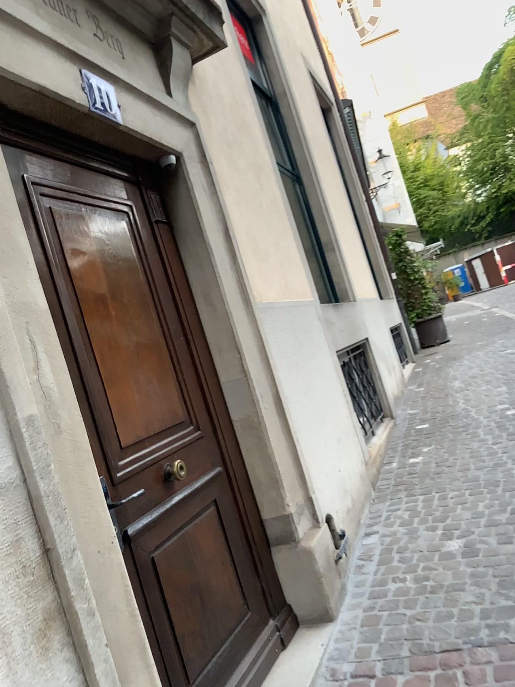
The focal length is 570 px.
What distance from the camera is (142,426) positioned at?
2152 millimetres

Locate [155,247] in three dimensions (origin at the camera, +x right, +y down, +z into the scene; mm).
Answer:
(-469, -431, 2613)

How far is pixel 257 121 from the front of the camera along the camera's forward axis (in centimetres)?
432

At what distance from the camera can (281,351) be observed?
3.30 m

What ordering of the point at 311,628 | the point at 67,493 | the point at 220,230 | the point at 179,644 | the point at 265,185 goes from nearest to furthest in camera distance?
the point at 67,493, the point at 179,644, the point at 311,628, the point at 220,230, the point at 265,185

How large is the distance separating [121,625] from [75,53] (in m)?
1.91

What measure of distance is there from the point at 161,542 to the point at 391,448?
126 inches

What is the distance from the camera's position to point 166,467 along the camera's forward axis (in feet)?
7.27

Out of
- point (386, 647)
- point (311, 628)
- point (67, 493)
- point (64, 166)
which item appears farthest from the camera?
point (311, 628)

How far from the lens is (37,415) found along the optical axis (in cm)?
139

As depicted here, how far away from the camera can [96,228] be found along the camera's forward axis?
7.37ft

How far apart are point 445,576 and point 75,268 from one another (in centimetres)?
214

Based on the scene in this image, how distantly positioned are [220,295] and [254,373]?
1.36ft

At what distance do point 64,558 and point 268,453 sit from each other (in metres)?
1.52

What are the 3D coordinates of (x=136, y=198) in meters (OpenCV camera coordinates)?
(-0.55, -0.64, 2.57)

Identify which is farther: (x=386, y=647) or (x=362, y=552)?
(x=362, y=552)

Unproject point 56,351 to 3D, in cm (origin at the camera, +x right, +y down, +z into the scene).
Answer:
(-55, 3, 157)

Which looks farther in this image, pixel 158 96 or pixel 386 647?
pixel 158 96

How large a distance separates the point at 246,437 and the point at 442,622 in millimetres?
1137

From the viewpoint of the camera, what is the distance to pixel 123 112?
7.64 ft

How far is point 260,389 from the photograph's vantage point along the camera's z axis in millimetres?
2787

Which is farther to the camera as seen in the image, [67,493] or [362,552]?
[362,552]

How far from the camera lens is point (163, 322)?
2498 millimetres
